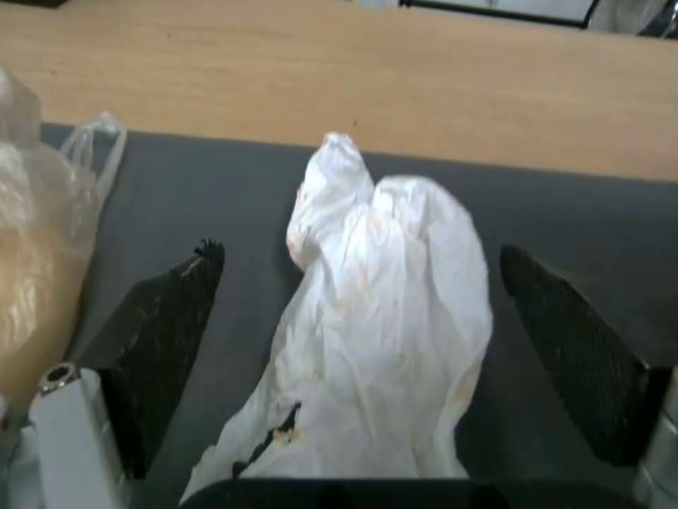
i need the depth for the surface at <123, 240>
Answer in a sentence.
Relative to the camera, the surface at <123, 240> sits at a depth of 14.3 cm.
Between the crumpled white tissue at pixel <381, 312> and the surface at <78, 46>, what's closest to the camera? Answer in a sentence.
Checking the crumpled white tissue at pixel <381, 312> against the surface at <78, 46>, the one with less depth is the crumpled white tissue at pixel <381, 312>.
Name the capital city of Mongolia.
The capital of Mongolia is Ulaanbaatar.
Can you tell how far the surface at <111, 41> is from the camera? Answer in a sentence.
In camera coordinates, the surface at <111, 41> has a depth of 26.7 cm.
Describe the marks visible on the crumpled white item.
faint brownish stains
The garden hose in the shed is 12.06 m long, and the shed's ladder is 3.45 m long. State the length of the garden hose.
12.06 m
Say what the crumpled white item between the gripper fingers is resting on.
It is resting on a dark grey, flat surface.
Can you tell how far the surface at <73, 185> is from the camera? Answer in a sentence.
Seen from the camera, the surface at <73, 185> lies at a depth of 11.3 cm.
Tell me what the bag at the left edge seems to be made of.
It seems to be made of thin, see-through plastic.
